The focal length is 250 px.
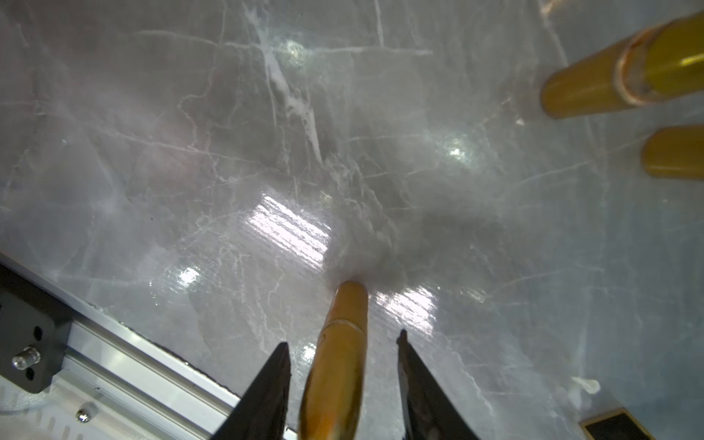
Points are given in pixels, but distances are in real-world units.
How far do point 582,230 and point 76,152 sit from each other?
255 millimetres

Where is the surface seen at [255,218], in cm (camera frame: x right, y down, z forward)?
(-4.6, 0.2, 12.8)

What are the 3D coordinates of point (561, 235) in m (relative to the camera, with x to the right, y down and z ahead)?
(0.097, 0.009, 0.111)

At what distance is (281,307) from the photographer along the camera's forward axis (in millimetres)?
137

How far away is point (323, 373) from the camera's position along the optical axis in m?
0.076

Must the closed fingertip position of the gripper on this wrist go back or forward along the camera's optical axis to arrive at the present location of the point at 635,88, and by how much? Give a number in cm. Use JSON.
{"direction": "back", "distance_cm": 2.9}

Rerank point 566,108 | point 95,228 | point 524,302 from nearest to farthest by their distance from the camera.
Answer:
point 566,108 < point 524,302 < point 95,228

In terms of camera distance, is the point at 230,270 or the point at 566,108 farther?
the point at 230,270

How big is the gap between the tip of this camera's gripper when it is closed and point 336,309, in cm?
1.8

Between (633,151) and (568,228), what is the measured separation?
0.036 m

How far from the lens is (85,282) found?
0.152 metres

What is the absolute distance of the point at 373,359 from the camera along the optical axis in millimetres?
137

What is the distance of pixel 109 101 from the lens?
0.411 feet

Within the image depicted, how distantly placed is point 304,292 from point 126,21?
14.9 cm

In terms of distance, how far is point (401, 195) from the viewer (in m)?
0.116

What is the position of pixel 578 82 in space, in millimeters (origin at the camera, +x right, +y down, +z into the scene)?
(78, -41, 82)

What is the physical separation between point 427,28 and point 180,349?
8.23 inches

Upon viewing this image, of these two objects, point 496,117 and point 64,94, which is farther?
point 64,94

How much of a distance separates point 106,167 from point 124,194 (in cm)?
1.6

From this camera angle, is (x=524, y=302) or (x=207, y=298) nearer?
(x=524, y=302)

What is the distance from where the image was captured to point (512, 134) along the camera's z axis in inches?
4.12

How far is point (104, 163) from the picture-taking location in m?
0.133

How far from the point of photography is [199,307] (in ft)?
0.476

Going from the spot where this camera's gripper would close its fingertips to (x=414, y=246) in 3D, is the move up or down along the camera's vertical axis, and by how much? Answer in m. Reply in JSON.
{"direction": "up", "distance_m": 0.036}

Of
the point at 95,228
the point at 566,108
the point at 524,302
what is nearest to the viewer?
the point at 566,108

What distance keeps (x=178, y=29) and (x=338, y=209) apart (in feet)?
0.351

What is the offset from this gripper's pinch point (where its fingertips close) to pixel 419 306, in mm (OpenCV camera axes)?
(38, -7, 32)
